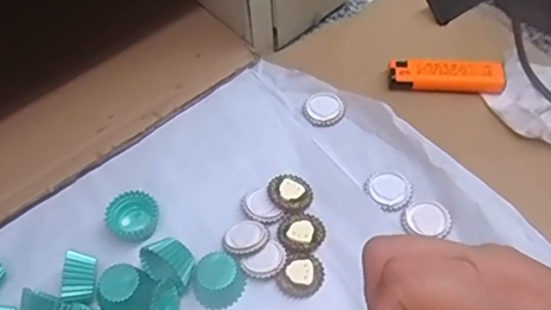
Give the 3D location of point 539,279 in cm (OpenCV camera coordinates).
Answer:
(8.7, 4.1, 20.0)

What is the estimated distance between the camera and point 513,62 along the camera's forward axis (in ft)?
1.46

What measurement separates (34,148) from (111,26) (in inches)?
6.85

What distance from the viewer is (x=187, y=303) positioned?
1.149ft

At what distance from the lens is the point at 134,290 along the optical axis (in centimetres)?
33.9

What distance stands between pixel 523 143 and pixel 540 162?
16 millimetres

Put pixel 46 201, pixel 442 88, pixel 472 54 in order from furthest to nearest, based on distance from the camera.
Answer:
pixel 472 54
pixel 442 88
pixel 46 201

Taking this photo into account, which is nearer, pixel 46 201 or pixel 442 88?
pixel 46 201

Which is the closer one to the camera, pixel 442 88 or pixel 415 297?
pixel 415 297

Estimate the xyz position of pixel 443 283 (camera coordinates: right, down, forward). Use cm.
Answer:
(5.4, 4.1, 19.4)

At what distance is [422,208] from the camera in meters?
0.37

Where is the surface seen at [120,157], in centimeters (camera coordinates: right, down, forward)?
(-10.8, 0.2, 40.9)

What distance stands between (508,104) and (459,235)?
0.380 ft

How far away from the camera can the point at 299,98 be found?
433 millimetres

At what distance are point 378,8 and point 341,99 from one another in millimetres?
116

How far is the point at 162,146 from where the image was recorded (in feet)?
1.35

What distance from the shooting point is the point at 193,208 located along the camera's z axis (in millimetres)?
386

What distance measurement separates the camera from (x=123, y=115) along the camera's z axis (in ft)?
1.40

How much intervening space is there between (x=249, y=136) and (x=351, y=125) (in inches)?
2.80

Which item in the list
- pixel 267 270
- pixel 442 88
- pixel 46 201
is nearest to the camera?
pixel 267 270

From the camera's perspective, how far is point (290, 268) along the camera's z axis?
1.166ft

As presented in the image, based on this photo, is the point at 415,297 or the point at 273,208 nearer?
the point at 415,297

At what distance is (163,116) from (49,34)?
18.1 centimetres
